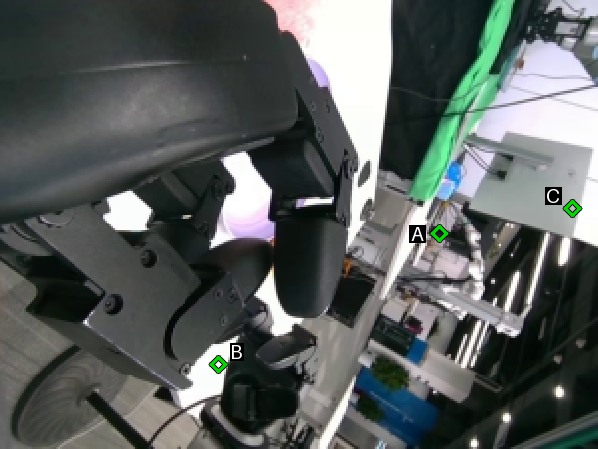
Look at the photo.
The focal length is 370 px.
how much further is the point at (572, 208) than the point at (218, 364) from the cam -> The point at (572, 208) is farther by 814 mm.
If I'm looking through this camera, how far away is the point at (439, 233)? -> Depth: 3015 mm.
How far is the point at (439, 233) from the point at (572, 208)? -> approx 1678 mm
